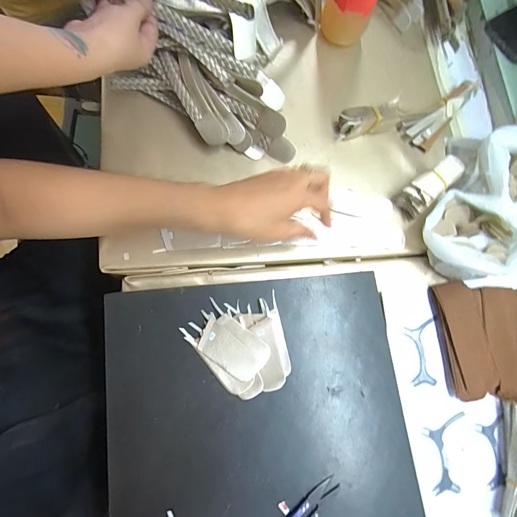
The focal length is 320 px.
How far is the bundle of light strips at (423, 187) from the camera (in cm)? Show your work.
Opposite edges: (399, 211), (460, 160)
Physical span ≈ 10.1 cm
Apparent span = √((460 − 399)² + (211 − 160)²) = 80 px
Depth = focal length × physical span ÷ apparent span = 320 × 10.1 ÷ 80 = 40.4 cm
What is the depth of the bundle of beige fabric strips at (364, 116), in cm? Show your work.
Opposite edges: (334, 130), (402, 109)
Physical span ≈ 9.3 cm
Apparent span = √((402 − 334)² + (130 − 109)²) = 71 px
Depth = focal length × physical span ÷ apparent span = 320 × 9.3 ÷ 71 = 41.9 cm
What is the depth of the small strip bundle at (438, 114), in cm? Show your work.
Opposite edges: (466, 80), (411, 146)
Physical span ≈ 11.9 cm
Apparent span = √((466 − 411)² + (146 − 80)²) = 86 px
Depth = focal length × physical span ÷ apparent span = 320 × 11.9 ÷ 86 = 44.3 cm
